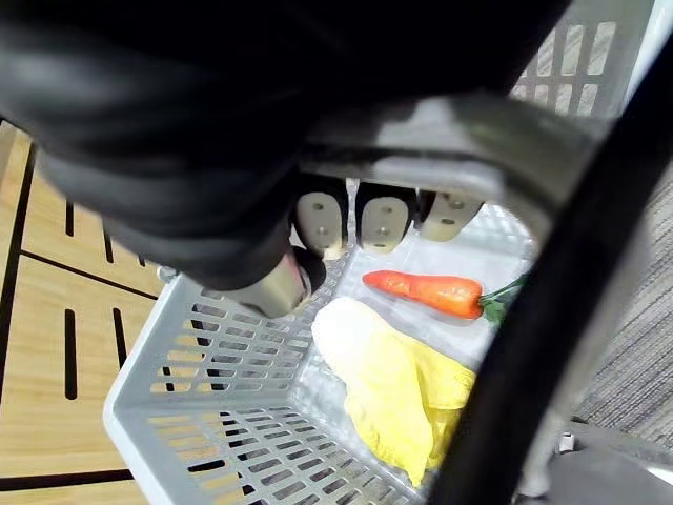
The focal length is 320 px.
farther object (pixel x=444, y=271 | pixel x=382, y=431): pixel x=444, y=271
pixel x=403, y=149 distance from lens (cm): 6.2
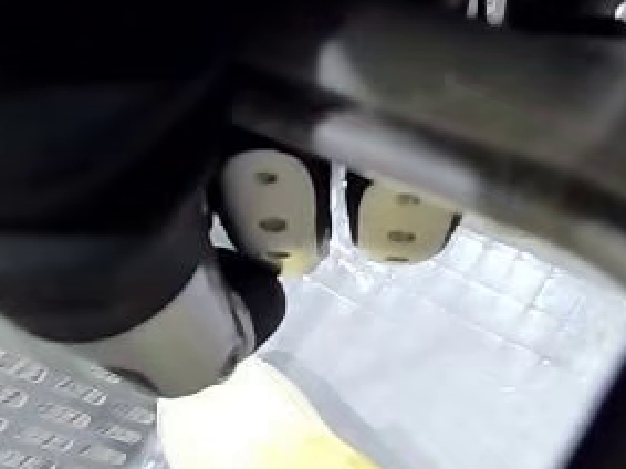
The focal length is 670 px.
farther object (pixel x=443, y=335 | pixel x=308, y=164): pixel x=443, y=335
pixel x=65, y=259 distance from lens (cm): 7.4
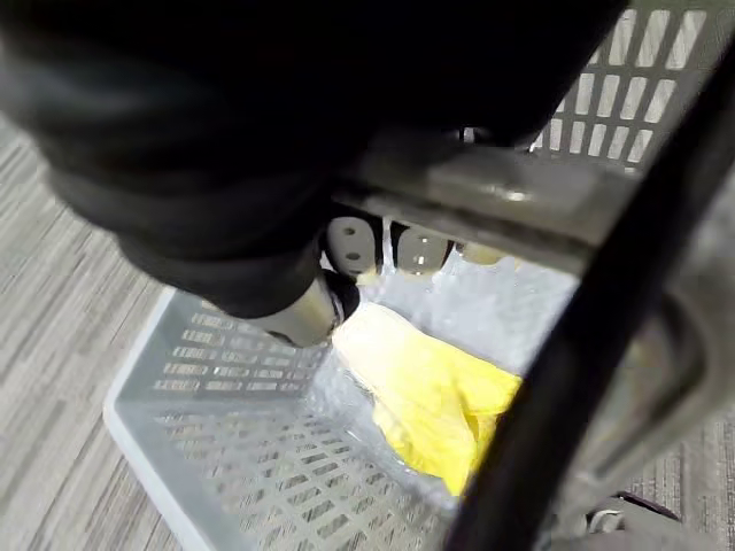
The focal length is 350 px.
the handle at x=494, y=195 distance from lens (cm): 5.8
